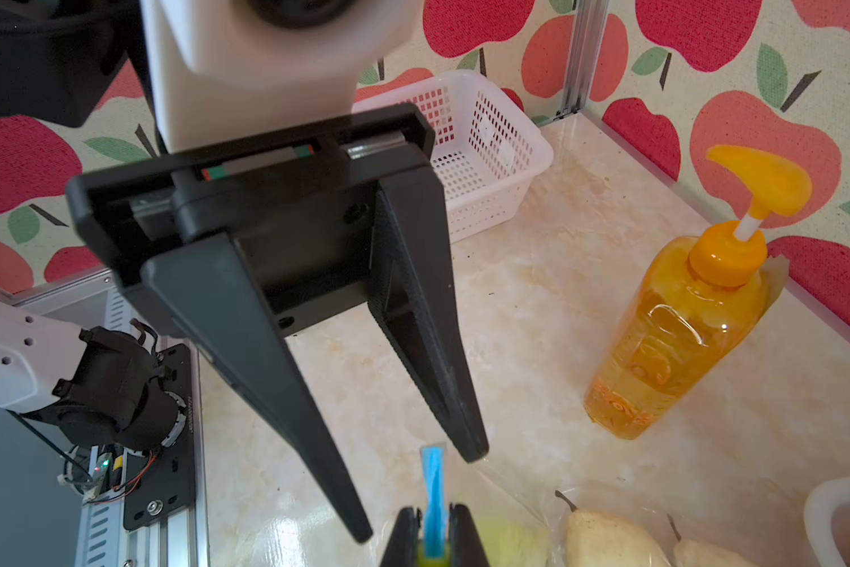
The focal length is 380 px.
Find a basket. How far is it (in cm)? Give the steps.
Location: (491, 149)
Edge pixels: (418, 82), (515, 212)
Size in the image = √((515 - 418)² + (212 - 82)²) = 162 px
Physical size ≈ 24.6 cm
Depth = focal length · physical size / size in the image = 380 · 24.6 / 162 = 57.7 cm
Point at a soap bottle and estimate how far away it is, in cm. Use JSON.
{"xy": [699, 304], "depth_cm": 24.7}
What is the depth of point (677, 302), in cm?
25.4
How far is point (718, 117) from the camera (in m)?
0.51
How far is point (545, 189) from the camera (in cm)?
59.7
